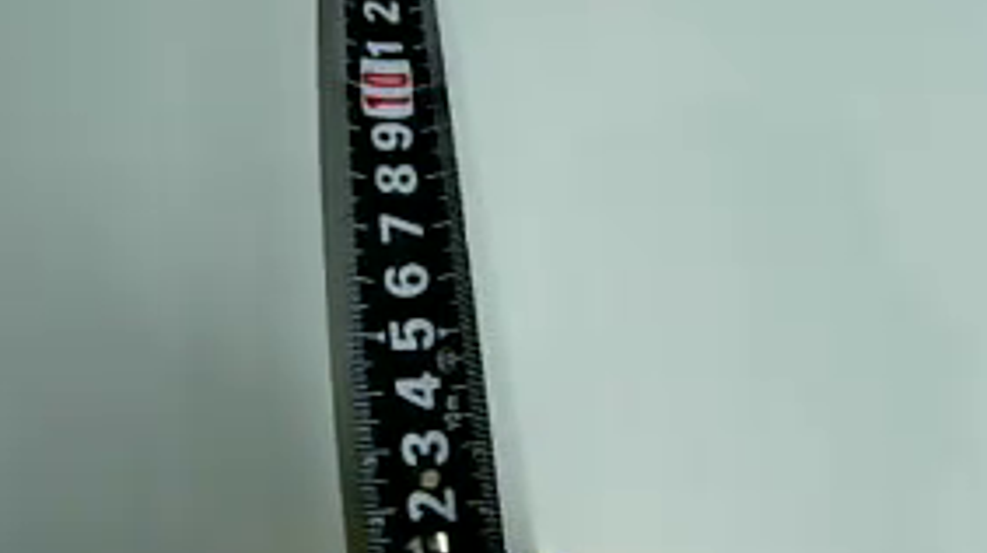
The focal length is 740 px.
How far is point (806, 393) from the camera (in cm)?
13.4
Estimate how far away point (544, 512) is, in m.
0.13
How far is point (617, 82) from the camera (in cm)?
15.5
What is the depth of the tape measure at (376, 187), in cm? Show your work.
True span ≈ 2.2 cm
Edges: (330, 193), (455, 179)
Span in pixels = √((455 - 330)² + (193 - 179)²) = 126 px
Distance from the camera = focal length · true span / span in pixels = 740 · 2.2 / 126 = 12.9 cm
